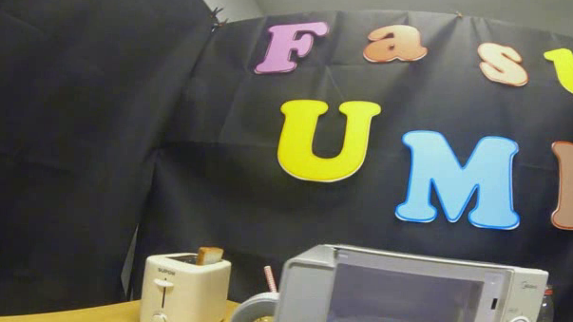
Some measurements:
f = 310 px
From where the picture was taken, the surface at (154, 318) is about 0.48 m away.
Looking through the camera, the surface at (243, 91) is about 1.13 m away.
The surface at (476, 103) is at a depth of 0.83 m.
